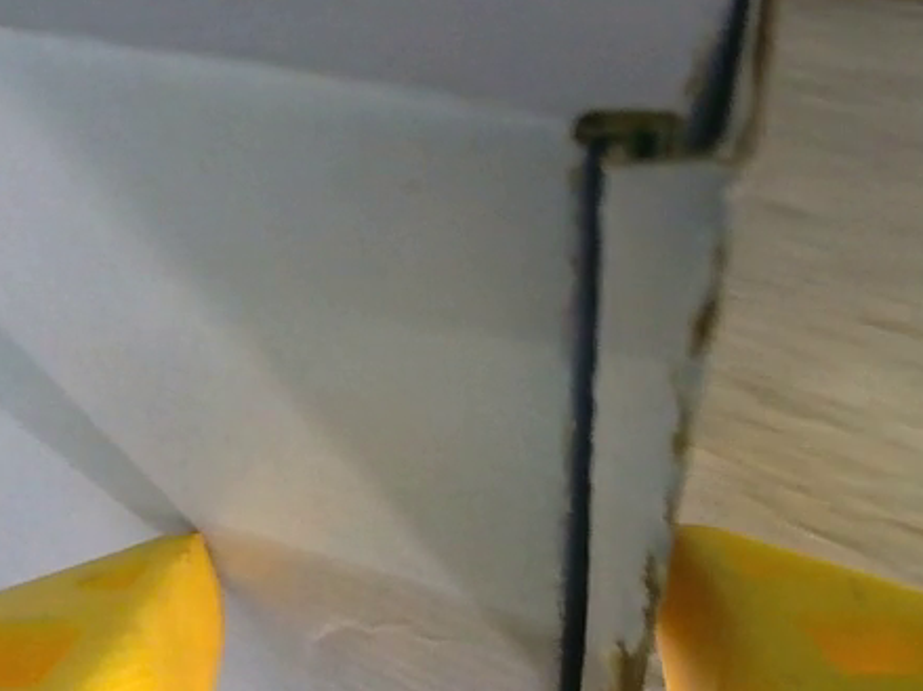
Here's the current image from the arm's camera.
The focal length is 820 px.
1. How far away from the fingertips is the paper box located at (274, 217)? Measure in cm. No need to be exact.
5 centimetres
